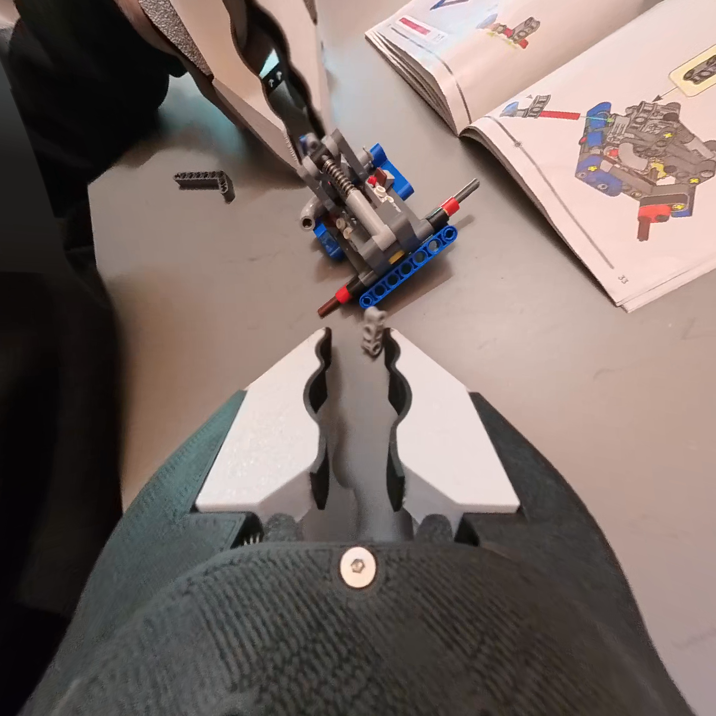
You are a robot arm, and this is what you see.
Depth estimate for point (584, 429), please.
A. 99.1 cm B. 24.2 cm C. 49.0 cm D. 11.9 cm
D
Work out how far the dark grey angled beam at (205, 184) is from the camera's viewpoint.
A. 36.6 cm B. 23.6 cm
B
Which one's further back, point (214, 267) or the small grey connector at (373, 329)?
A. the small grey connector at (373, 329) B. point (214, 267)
B
